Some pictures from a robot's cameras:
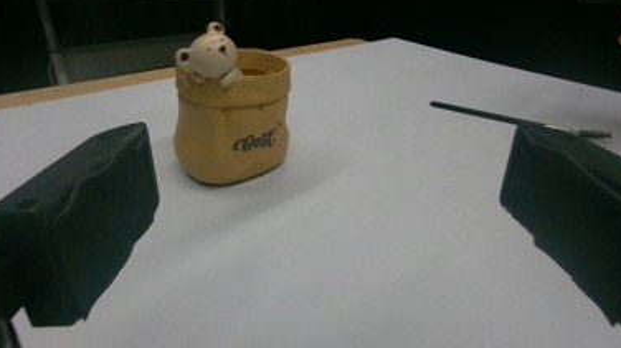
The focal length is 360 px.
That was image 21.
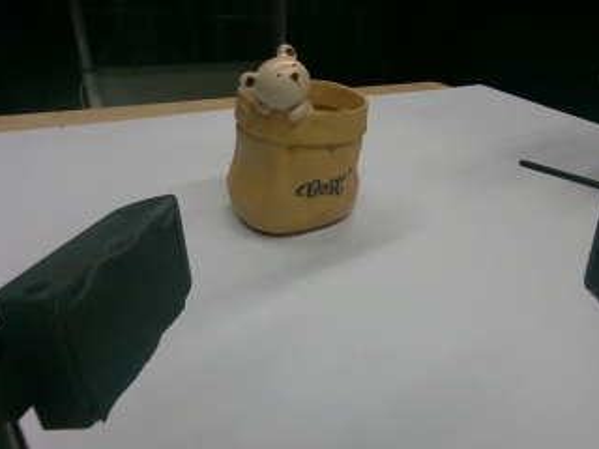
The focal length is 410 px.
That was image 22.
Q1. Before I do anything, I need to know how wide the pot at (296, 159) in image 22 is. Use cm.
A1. I'd estimate 7.3 centimetres.

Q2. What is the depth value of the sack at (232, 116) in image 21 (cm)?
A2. 22.5 centimetres.

